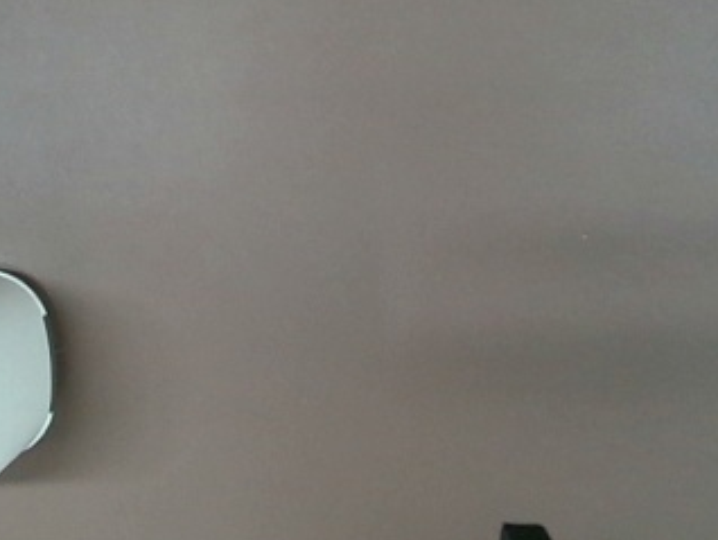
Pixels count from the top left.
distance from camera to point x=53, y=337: 61.2 cm.
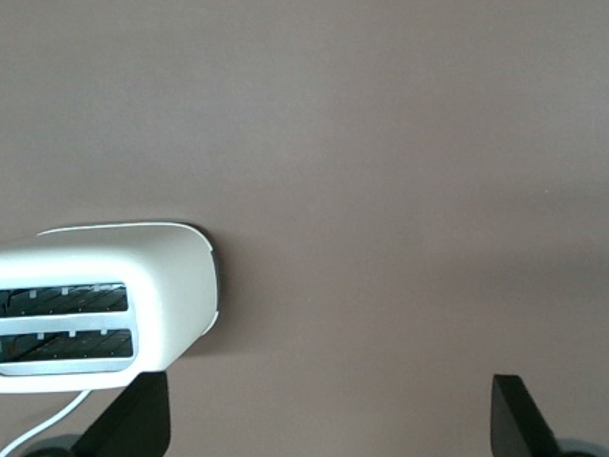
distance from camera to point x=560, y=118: 57.1 cm.
